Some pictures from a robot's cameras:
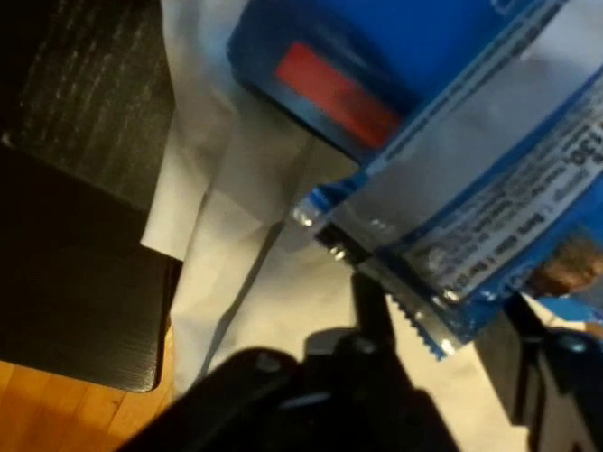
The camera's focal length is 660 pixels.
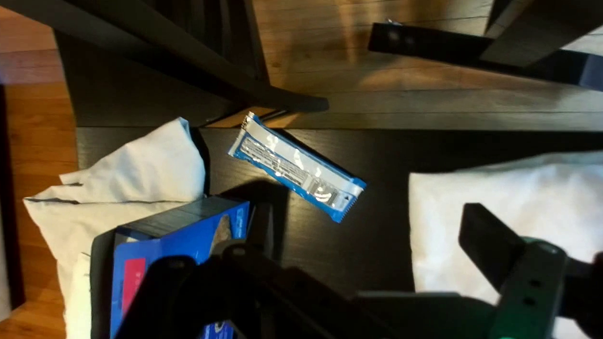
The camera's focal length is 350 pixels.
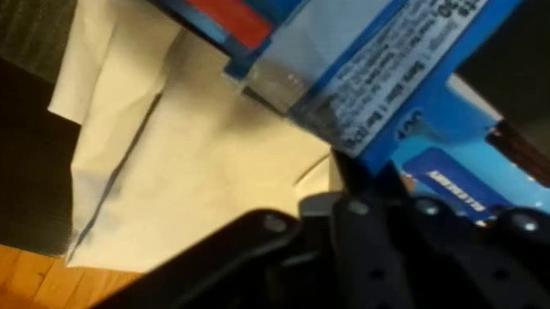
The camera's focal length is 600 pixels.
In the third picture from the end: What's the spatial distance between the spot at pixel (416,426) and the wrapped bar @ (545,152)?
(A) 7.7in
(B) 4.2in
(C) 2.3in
C
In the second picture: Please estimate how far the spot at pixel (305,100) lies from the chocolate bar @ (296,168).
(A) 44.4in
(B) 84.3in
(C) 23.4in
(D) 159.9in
C
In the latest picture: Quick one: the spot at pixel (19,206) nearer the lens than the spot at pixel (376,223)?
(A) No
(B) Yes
A
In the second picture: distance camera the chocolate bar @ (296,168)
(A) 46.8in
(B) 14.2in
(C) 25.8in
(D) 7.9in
B
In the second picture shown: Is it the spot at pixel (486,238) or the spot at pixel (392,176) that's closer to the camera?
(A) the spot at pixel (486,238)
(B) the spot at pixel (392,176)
A
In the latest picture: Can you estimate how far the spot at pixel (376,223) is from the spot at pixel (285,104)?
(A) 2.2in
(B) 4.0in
A
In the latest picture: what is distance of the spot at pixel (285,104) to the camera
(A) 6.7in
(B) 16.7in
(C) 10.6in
A
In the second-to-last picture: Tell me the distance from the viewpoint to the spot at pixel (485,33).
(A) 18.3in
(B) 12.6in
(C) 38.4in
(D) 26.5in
C
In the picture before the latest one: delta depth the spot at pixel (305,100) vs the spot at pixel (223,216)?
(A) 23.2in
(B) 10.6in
A
